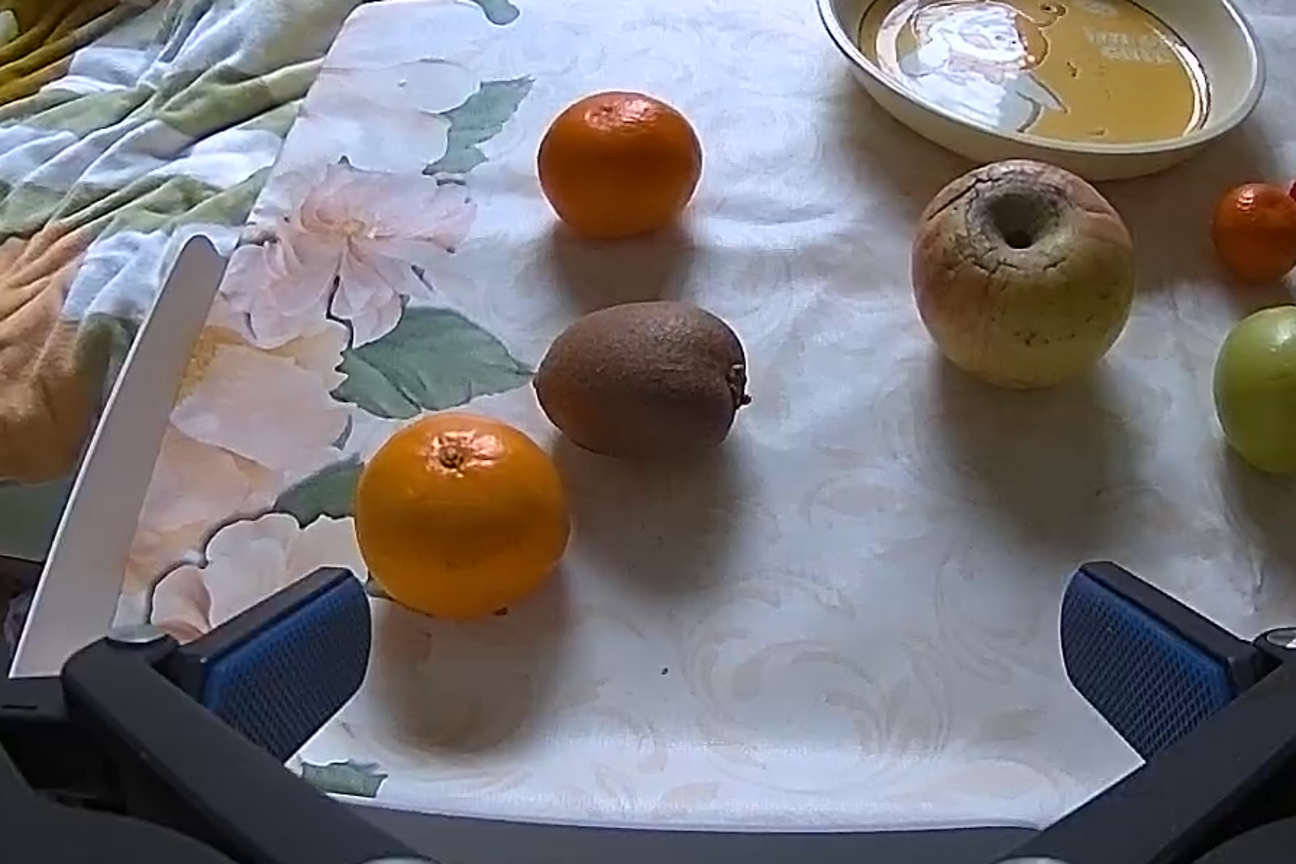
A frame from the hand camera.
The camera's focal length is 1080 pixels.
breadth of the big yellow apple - 0.07m
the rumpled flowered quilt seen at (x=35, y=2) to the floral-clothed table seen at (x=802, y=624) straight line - 0.95m
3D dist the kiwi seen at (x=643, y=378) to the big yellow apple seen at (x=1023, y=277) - 0.11m
